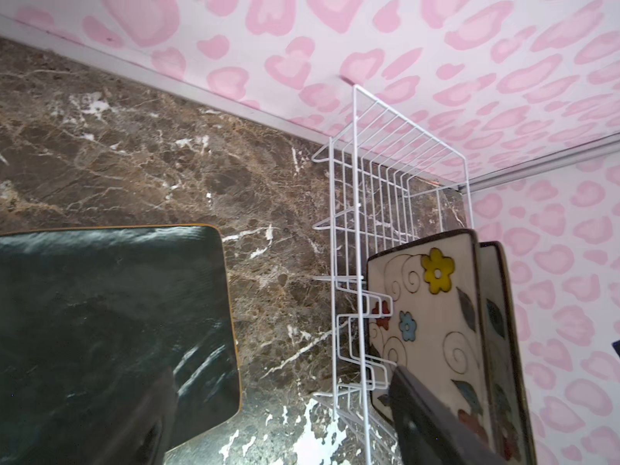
larger camera distance the point at 384,99 or the point at 55,407: The point at 384,99.
depth to the point at 270,33: 29.6cm.
the point at 582,42 depth from viewpoint: 38.6cm.
the point at 539,37 depth value: 36.5cm.
the point at 322,298-the point at 554,248 closer to camera: The point at 322,298.
line length the point at 270,33 to the point at 554,248: 84.2cm.
